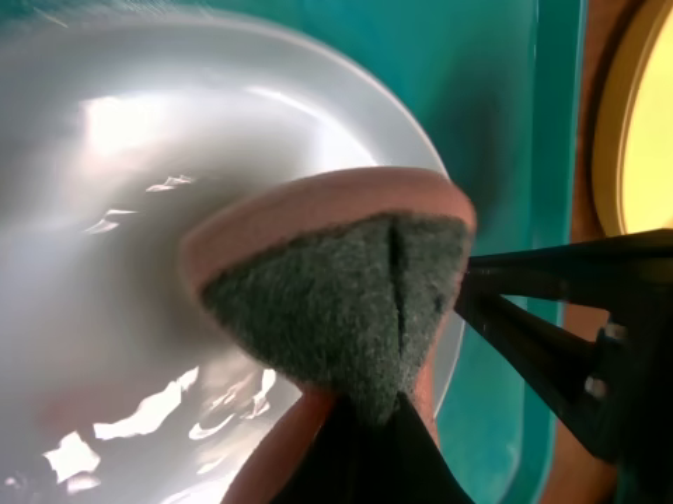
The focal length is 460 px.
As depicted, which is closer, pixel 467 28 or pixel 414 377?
pixel 414 377

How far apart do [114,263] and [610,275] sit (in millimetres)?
141

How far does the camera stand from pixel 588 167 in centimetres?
24.5

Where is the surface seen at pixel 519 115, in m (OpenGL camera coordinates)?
(0.082, 0.061, -0.197)

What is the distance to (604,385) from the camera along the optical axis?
133 millimetres

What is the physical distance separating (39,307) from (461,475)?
8.89 inches

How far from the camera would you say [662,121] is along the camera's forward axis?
0.882 feet

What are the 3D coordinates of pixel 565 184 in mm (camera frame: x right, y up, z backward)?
(113, 33, -215)

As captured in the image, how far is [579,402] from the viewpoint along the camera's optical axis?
0.14 metres

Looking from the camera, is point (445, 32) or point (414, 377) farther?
point (445, 32)

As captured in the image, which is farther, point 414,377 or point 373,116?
point 373,116

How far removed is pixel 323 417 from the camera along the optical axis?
0.09m

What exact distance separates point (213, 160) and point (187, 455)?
0.307 ft

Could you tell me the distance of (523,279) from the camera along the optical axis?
0.485 feet

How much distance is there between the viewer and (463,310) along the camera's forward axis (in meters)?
0.17

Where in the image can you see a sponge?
(341,273)

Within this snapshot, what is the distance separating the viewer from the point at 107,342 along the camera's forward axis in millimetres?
126

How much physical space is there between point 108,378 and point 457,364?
0.504ft
